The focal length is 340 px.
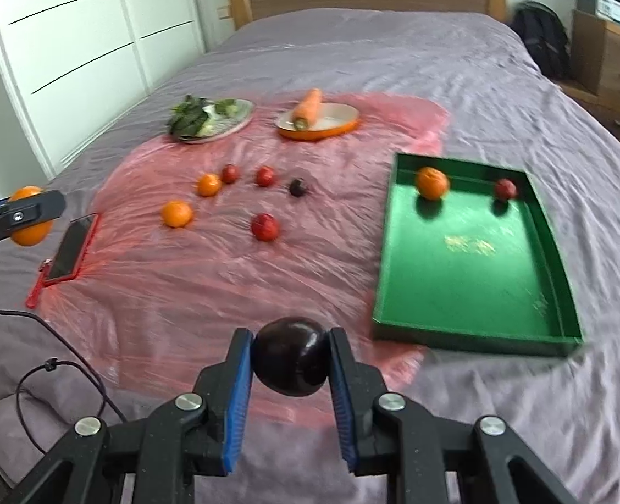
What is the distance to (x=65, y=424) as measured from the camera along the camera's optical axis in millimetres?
274

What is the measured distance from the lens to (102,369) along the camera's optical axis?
1.034ft

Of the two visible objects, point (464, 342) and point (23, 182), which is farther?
point (23, 182)

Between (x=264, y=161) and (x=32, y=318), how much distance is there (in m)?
0.45

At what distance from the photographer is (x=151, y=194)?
1.723ft

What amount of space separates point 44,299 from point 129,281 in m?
0.16

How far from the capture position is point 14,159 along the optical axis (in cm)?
92.4

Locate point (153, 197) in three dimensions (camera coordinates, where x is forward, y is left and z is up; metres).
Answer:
(0.523, 0.262, 0.093)

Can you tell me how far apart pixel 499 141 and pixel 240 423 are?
669 millimetres

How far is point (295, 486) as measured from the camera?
226 millimetres

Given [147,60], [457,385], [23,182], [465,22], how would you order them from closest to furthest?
[457,385]
[23,182]
[465,22]
[147,60]

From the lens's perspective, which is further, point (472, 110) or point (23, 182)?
point (23, 182)

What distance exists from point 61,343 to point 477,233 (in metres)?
0.55

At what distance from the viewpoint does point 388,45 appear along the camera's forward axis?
1091 millimetres

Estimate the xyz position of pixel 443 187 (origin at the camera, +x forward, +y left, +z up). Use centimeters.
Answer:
(42.7, -18.0, 8.6)

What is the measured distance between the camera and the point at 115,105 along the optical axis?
1229mm

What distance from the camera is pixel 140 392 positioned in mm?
288
